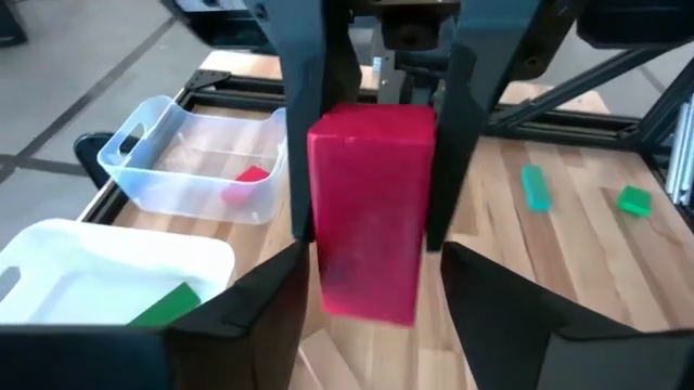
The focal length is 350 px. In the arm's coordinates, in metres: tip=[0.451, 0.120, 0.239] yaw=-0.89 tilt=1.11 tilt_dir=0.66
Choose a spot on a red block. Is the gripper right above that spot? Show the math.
Red block: at (370, 139)
Where the gripper would land: (381, 259)
Gap right in the image ~ -0.006 m
Gap up in the image ~ 0.009 m
Image right, in the arm's axes = (cos(yaw), sin(yaw)) = (cos(-0.89), sin(-0.89)) = (0.629, -0.777)
Image up, in the arm's axes = (-sin(yaw), cos(yaw)) = (0.777, 0.629)
Move = gap right * image right + gap up * image up = -0.006 * (0.629, -0.777) + 0.009 * (0.777, 0.629) = (0.003, 0.010) m
New position = tip + move = (0.451, 0.120) + (0.003, 0.010) = (0.454, 0.130) m
Length of the move = sqrt(0.003**2 + 0.010**2) = 0.010 m
Lined up (within 0.02 m)? 0.010 < 0.02, so yes
